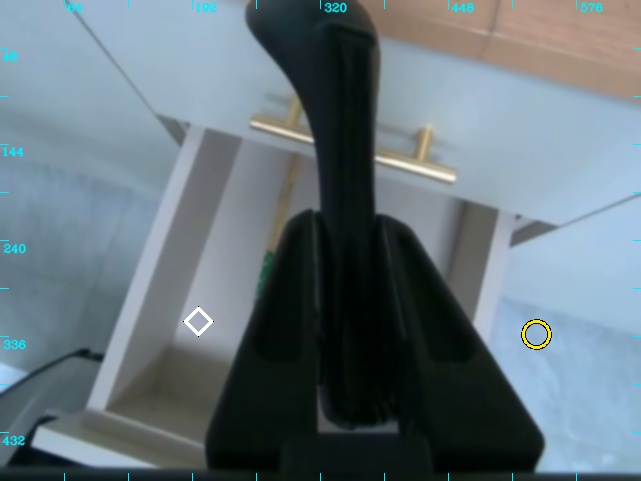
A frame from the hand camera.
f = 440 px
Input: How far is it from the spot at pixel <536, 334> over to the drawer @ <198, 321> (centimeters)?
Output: 69.6 centimeters
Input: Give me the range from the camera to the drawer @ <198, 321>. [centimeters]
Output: 56.2 centimeters
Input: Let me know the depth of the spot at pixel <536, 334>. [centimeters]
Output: 90.3 centimeters
